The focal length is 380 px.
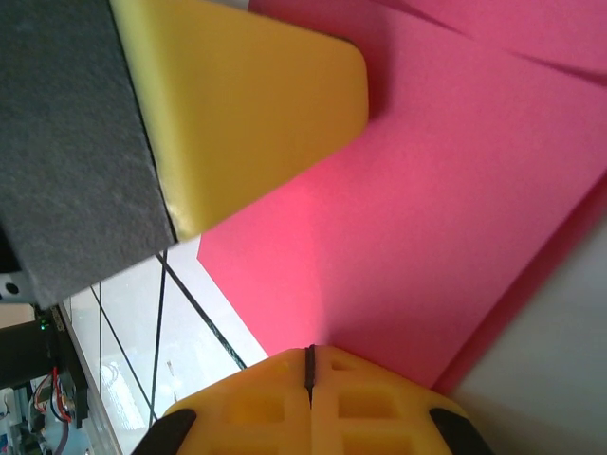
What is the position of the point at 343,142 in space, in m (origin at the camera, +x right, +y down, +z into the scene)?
(0.007, -0.016, 0.069)

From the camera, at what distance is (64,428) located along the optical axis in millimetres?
406

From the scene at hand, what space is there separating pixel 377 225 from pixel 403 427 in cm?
3.8

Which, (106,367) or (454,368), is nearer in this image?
(454,368)

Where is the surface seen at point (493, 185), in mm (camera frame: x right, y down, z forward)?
(31, -7, 60)

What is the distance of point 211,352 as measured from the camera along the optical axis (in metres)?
0.15

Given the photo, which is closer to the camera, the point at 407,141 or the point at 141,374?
the point at 407,141

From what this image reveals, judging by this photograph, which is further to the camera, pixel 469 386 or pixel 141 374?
pixel 141 374

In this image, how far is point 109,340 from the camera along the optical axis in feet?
0.88

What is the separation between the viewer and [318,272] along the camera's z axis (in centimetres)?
9.4

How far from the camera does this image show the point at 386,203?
0.08 meters

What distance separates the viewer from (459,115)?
6.3 centimetres

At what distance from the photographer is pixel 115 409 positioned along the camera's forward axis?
28.5 cm

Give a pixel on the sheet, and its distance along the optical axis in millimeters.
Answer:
(454, 209), 66 millimeters

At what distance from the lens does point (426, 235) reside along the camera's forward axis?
70mm

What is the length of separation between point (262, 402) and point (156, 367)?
0.492ft

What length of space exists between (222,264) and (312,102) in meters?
0.08
